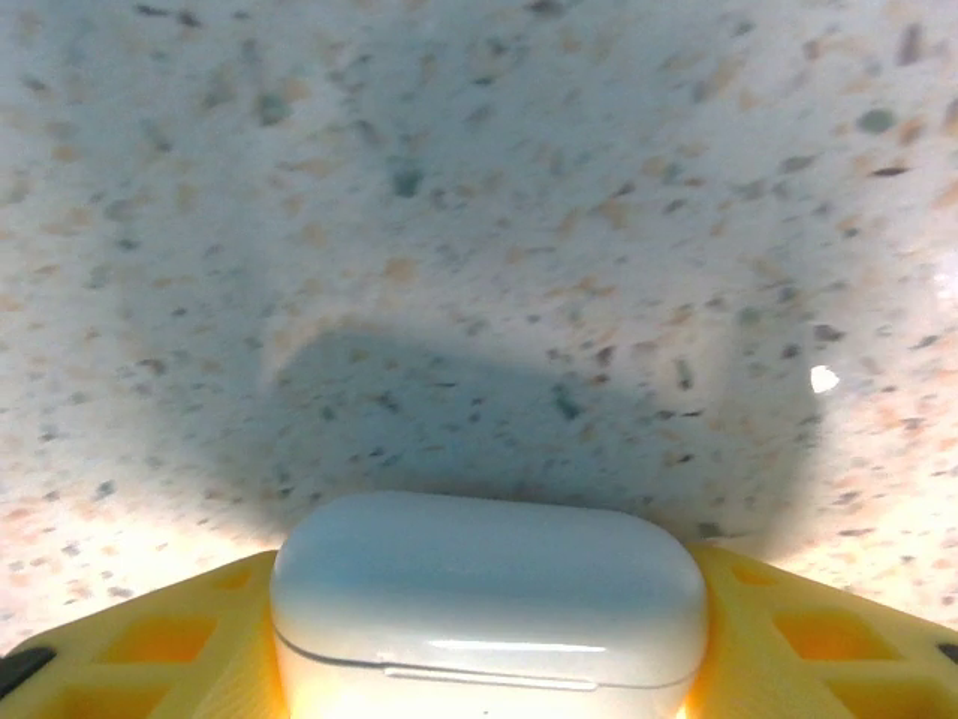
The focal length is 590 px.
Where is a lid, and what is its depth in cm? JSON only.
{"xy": [391, 577], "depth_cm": 7.0}
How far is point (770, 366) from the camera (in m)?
0.076
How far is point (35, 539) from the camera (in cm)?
11.0
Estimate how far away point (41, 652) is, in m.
0.063
